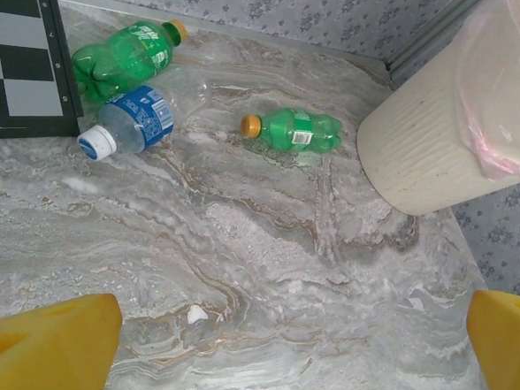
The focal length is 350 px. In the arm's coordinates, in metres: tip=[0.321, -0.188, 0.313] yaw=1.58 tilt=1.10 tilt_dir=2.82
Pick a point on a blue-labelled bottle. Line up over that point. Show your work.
Blue-labelled bottle: pixel (133, 121)
Where the gripper would land: (111, 368)
Error right in the image ≈ -0.044 m, after correcting for the viewing angle (in raw pixels, the point is right of the landing spot)
Error up in the image ≈ 0.216 m
Image right, in the arm's axes = (cos(yaw), sin(yaw)) = (cos(1.58), sin(1.58)) = (-0.009, 1.000)
Image up, in the arm's axes = (-sin(yaw), cos(yaw)) = (-1.000, -0.009)
Move = error right × image right + error up × image up = -0.044 × (-0.009, 1.000) + 0.216 × (-1.000, -0.009) = (-0.216, -0.046) m
Goal = tip + move = (0.321, -0.188) + (-0.216, -0.046) = (0.105, -0.234) m
Distance to move = √((-0.216)² + (-0.046)²) = 0.221 m
Lined up before the move (within 0.02 m)? 0.221 ≥ 0.02, so no
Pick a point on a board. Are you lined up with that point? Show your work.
Board: pixel (31, 57)
Where the gripper would land: (111, 368)
Error right in the image ≈ -0.149 m
Error up in the image ≈ 0.262 m
Image right, in the arm's axes = (cos(yaw), sin(yaw)) = (cos(1.58), sin(1.58)) = (-0.009, 1.000)
Image up, in the arm's axes = (-sin(yaw), cos(yaw)) = (-1.000, -0.009)
Move = error right × image right + error up × image up = -0.149 × (-0.009, 1.000) + 0.262 × (-1.000, -0.009) = (-0.261, -0.151) m
Goal = tip + move = (0.321, -0.188) + (-0.261, -0.151) = (0.060, -0.339) m
Distance to move = √((-0.261)² + (-0.151)²) = 0.302 m
Lined up (within 0.02 m)? 0.302 ≥ 0.02, so no
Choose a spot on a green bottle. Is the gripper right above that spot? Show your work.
Green bottle: pixel (296, 130)
Where the gripper would land: (111, 368)
Error right in the image ≈ 0.156 m
Error up in the image ≈ 0.298 m
Image right, in the arm's axes = (cos(yaw), sin(yaw)) = (cos(1.58), sin(1.58)) = (-0.009, 1.000)
Image up, in the arm's axes = (-sin(yaw), cos(yaw)) = (-1.000, -0.009)
Move = error right × image right + error up × image up = 0.156 × (-0.009, 1.000) + 0.298 × (-1.000, -0.009) = (-0.299, 0.153) m
Goal = tip + move = (0.321, -0.188) + (-0.299, 0.153) = (0.022, -0.035) m
Distance to move = √((-0.299)² + 0.153²) = 0.336 m
Lined up (within 0.02 m)? 0.336 ≥ 0.02, so no
